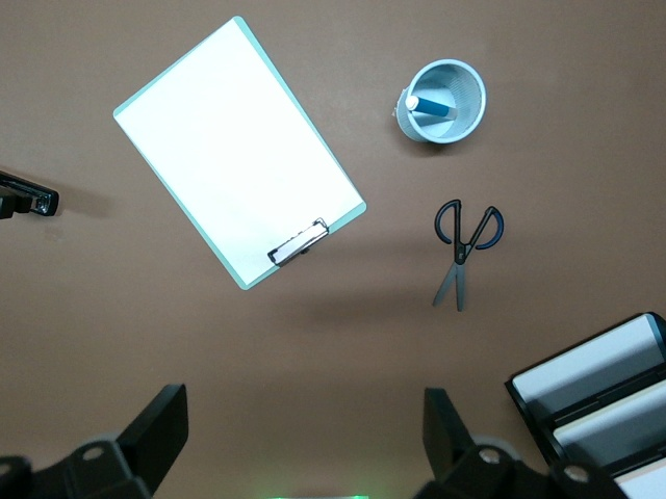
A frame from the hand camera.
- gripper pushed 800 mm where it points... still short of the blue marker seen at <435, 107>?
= No.
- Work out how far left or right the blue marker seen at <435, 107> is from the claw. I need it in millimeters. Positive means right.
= +133
